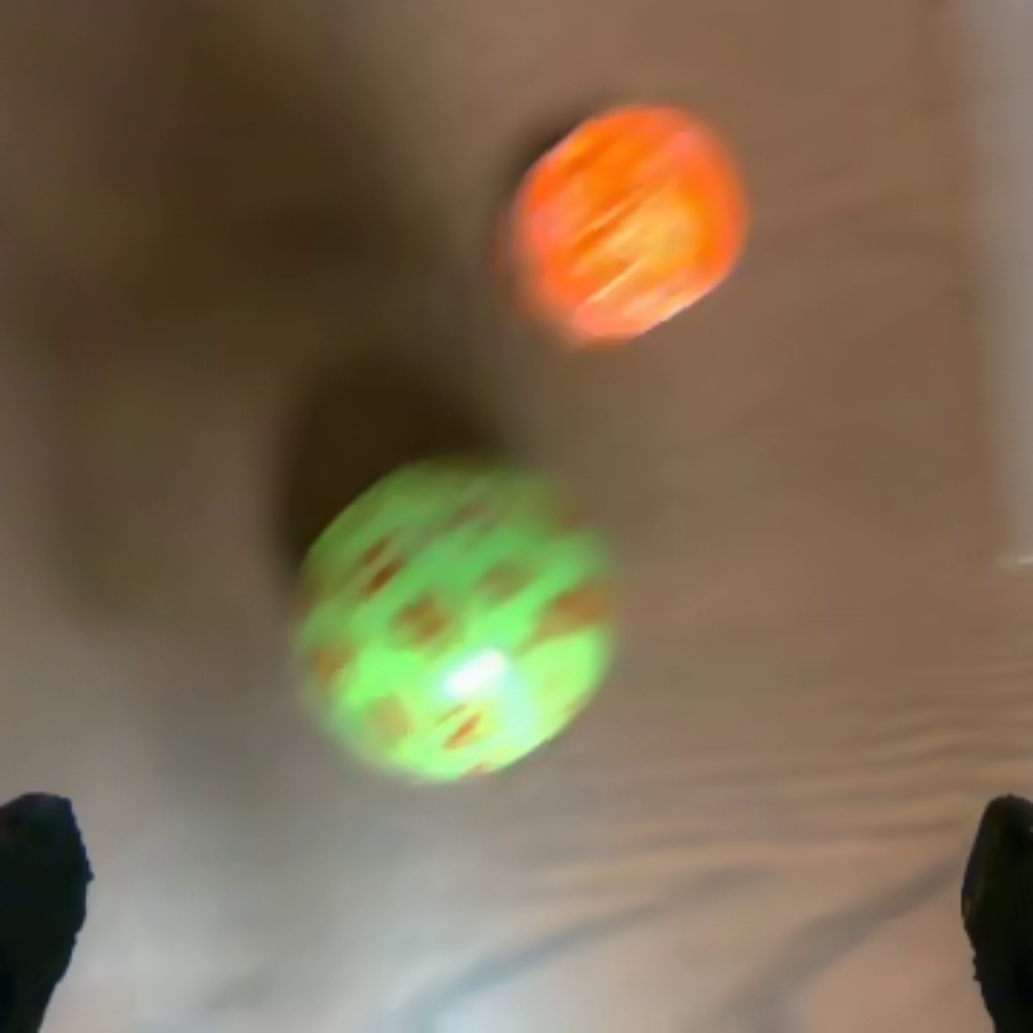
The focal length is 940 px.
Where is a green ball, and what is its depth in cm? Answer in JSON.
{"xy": [454, 621], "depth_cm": 16.8}
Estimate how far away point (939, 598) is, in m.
0.270
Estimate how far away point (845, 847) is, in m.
0.259
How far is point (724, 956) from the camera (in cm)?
24.8
